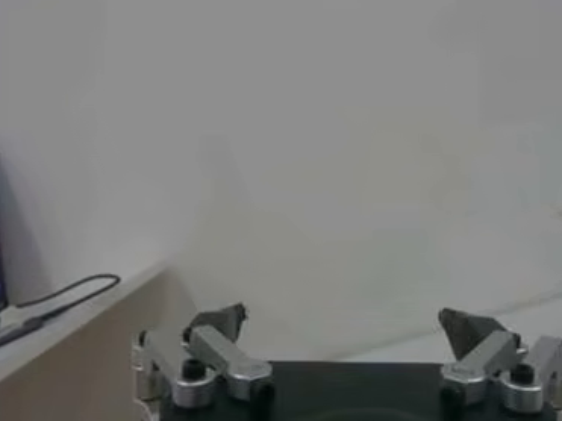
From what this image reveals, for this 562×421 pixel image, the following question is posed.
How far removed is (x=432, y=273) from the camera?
645mm

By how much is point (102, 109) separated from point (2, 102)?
0.514 feet

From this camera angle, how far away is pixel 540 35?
57.2 centimetres

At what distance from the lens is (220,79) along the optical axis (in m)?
0.673

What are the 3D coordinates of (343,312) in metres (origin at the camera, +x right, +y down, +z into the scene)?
(0.086, 0.139, 0.681)

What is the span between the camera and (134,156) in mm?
717

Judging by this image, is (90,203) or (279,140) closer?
(279,140)

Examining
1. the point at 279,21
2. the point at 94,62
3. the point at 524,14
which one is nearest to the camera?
the point at 524,14

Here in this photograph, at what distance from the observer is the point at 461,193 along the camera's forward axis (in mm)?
622

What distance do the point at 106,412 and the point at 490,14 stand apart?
774mm

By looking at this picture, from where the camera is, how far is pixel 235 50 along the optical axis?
66.3 centimetres

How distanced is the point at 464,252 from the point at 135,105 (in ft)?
1.600

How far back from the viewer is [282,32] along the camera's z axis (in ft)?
2.116

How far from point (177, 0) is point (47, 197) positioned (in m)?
0.340

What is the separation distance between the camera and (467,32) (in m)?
0.591

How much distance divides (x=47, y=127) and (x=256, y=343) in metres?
0.429

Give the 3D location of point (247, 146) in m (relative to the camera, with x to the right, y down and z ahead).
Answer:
(-0.044, -0.087, 0.678)

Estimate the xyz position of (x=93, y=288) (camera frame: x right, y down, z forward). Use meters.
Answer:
(-0.224, 0.093, 0.623)

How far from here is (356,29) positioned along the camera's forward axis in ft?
2.042

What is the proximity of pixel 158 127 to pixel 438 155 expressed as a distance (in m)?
0.381

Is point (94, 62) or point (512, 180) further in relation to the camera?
point (94, 62)

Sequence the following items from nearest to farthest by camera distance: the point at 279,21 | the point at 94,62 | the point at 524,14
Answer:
1. the point at 524,14
2. the point at 279,21
3. the point at 94,62

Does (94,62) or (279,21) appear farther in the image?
(94,62)
